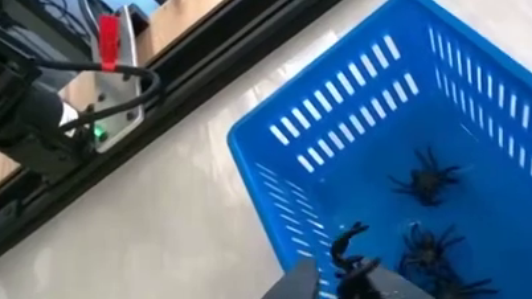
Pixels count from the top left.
in the photo, which way should the gripper shift sideways to get in line with the black spider near <430, 179>?
right
Which is true of the tiny black spindly trinket near <356, 286> compared with the black spider near <430, 179>: it is farther from the camera, or it is closer to the camera?
closer
To place the tiny black spindly trinket near <356, 286> at the black spider near <430, 179>, would a person move it down or up in the picture?
up
